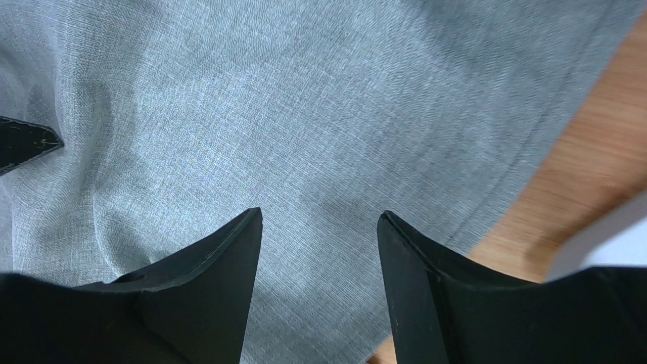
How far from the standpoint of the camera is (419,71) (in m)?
0.157

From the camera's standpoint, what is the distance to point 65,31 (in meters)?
0.214

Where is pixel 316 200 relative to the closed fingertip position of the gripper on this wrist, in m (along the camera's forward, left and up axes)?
(0.030, 0.001, 0.006)

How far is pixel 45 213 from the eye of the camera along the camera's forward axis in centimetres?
23.8

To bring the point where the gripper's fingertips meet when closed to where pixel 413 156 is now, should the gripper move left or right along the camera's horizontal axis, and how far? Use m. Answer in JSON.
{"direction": "right", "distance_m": 0.048}

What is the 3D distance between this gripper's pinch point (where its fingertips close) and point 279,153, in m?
0.051

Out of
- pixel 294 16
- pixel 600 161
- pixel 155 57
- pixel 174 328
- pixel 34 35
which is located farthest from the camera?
pixel 34 35

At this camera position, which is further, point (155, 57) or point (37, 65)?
point (37, 65)

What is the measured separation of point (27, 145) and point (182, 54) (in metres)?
0.098

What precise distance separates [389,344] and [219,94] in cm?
17.0

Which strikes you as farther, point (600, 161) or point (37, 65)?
point (37, 65)

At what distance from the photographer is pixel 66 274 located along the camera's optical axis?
0.242 meters

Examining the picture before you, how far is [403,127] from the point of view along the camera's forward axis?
16.2 cm

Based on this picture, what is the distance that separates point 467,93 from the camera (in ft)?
0.500

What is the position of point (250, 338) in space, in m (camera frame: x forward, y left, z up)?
(0.203, 0.043, -0.099)

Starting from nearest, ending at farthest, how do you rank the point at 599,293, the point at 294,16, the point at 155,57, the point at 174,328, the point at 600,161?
the point at 599,293 < the point at 174,328 < the point at 600,161 < the point at 294,16 < the point at 155,57

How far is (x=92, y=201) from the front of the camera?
227mm

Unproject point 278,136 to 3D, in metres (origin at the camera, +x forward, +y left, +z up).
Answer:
(0.182, 0.023, 0.025)

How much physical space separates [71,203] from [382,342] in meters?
0.232

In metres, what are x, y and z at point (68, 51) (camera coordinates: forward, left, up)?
(0.215, 0.167, 0.086)

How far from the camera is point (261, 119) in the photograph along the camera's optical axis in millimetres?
183

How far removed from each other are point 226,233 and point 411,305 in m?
0.065

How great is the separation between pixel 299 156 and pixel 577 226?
136mm

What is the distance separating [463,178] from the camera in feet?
0.517

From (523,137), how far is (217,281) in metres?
0.143

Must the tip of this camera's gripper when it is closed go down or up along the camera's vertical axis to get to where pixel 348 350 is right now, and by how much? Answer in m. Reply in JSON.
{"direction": "down", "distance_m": 0.080}
